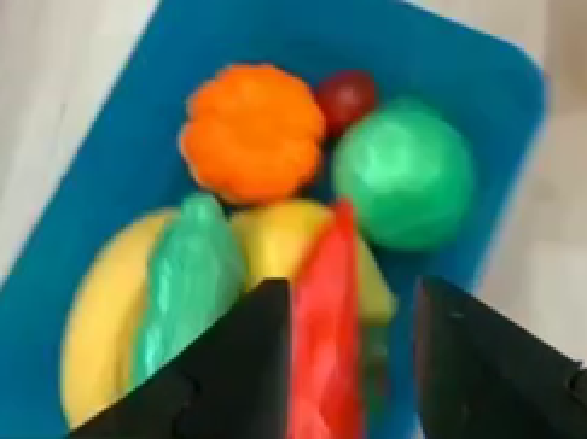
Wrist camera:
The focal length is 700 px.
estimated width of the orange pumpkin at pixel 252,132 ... 5.0 cm.
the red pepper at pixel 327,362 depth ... 19.0 cm.
